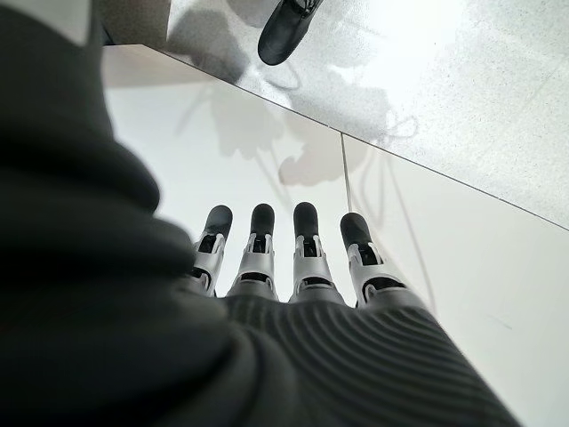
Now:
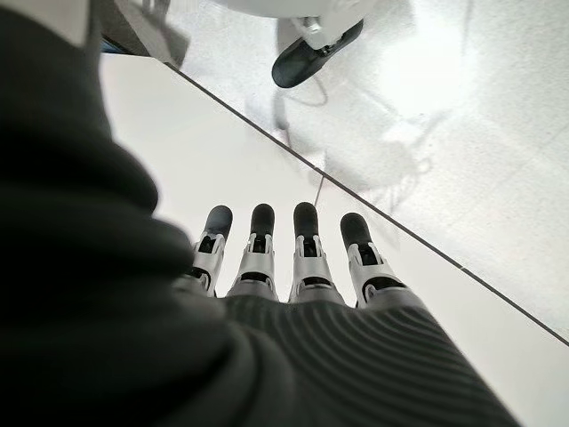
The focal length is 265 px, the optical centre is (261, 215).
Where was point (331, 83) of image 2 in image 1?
[330, 30]
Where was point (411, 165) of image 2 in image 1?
[430, 102]
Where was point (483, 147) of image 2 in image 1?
[504, 66]
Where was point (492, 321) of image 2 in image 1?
[545, 245]
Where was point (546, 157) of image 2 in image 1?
out of view
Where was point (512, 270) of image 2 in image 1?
[550, 191]
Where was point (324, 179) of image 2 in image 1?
[342, 135]
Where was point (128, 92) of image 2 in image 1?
[125, 81]
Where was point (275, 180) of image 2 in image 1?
[297, 144]
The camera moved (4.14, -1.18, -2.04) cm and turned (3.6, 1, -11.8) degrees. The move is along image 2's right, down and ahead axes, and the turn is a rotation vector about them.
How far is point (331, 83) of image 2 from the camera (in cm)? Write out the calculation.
Match in image 1: (330, 30)
Lens distortion: small
Corrected for the turn = (330, 30) rotated by (-3.6, -1, 11.8) degrees = (356, 71)
Shift in x = 356 - 331 = 25 px
Pixels from centre = 356 - 261 = 95 px
Depth = (focal length * move right - pixels from centre * move ahead) / shift = (265 * 4.14 - 95 * (-2.04)) / 25 = (1097.1 - (-193.8)) / 25 = 1290.9 / 25 = 51.6 cm
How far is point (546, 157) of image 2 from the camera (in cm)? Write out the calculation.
Match in image 1: out of view, so can't triangulate
Depth ~ 46.8 cm
